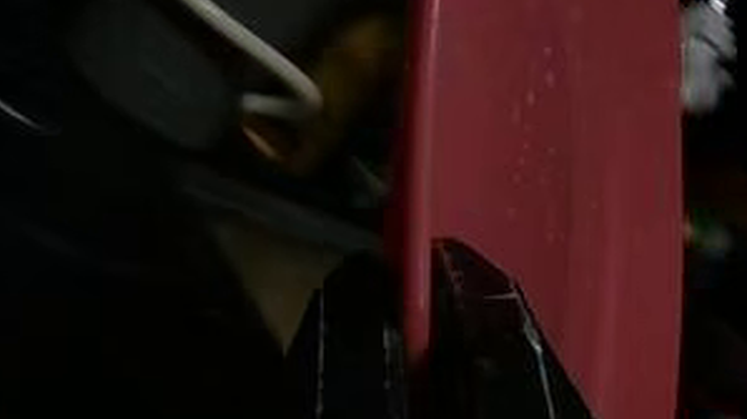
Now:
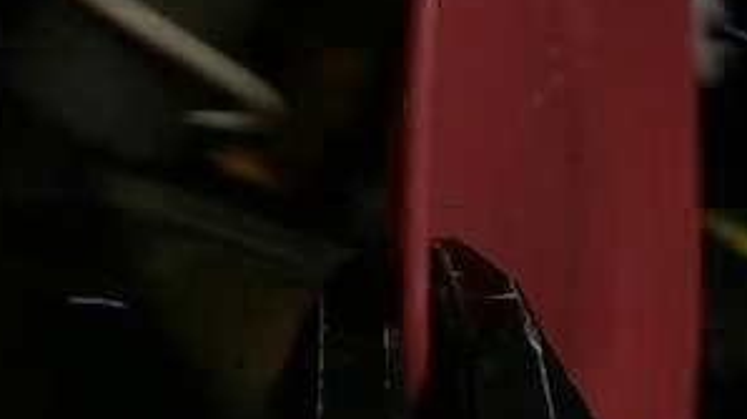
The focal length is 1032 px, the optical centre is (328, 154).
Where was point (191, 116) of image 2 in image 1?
[242, 100]
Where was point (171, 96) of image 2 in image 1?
[228, 81]
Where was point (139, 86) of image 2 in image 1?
[201, 81]
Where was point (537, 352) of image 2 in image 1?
on the gripper
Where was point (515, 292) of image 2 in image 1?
on the gripper
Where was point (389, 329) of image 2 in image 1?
on the gripper
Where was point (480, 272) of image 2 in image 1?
on the gripper
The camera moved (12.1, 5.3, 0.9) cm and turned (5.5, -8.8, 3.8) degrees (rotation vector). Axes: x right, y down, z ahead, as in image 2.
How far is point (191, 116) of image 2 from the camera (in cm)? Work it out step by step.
Match in image 1: (242, 100)
Lens distortion: small
Corrected for the turn = (242, 100) rotated by (-5.5, 8.8, -3.8) degrees = (401, 200)
Shift in x = 401 - 191 = 210 px
Pixels from centre = 401 - 328 = 73 px
Depth = (focal length * move right - pixels from centre * move ahead) / shift = (1032 * 12.1 - 73 * 0.9) / 210 = (12487.2 - 65.7) / 210 = 12421.5 / 210 = 59.1 cm
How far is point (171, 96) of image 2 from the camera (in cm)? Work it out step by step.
Match in image 1: (228, 81)
Lens distortion: small
Corrected for the turn = (228, 81) rotated by (-5.5, 8.8, -3.8) degrees = (386, 182)
Shift in x = 386 - 171 = 215 px
Pixels from centre = 386 - 328 = 58 px
Depth = (focal length * move right - pixels from centre * move ahead) / shift = (1032 * 12.1 - 58 * 0.9) / 215 = (12487.2 - 52.2) / 215 = 12435 / 215 = 57.8 cm
